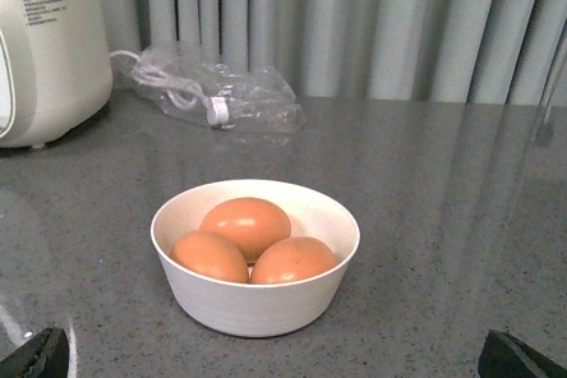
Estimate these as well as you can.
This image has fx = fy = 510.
[request] What about the smooth orange-brown egg at pixel [298, 257], within 100 millimeters of the jaw tips?
[reply] No
